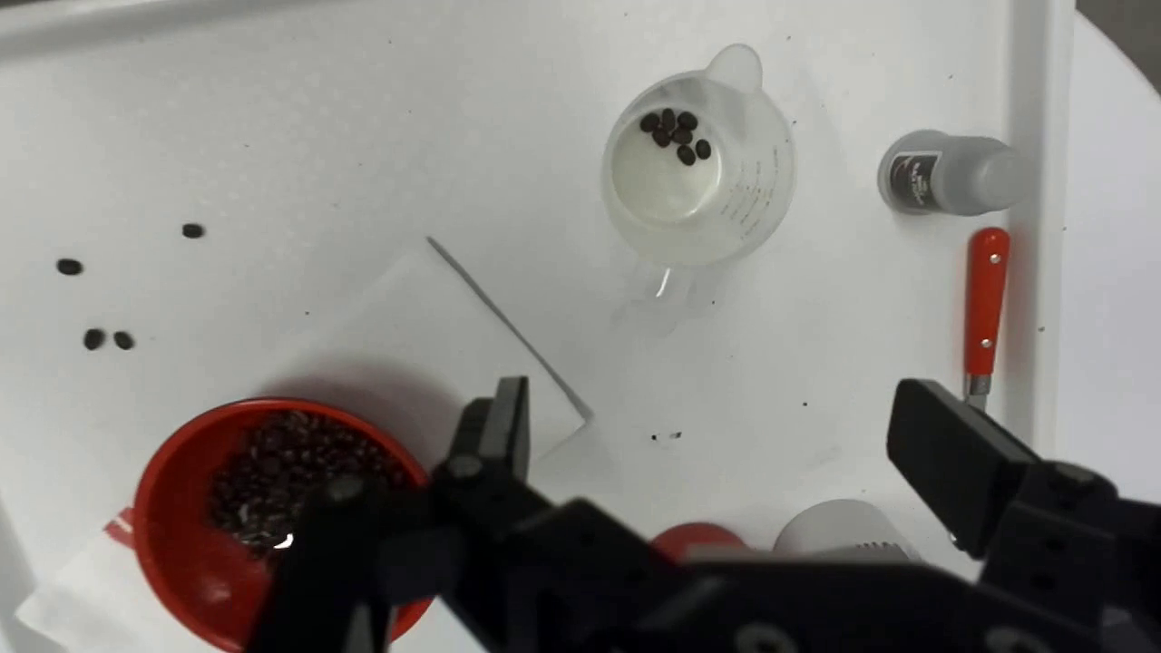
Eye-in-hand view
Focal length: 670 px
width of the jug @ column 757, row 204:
4 inches
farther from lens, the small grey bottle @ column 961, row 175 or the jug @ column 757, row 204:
the jug
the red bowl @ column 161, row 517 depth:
14 inches
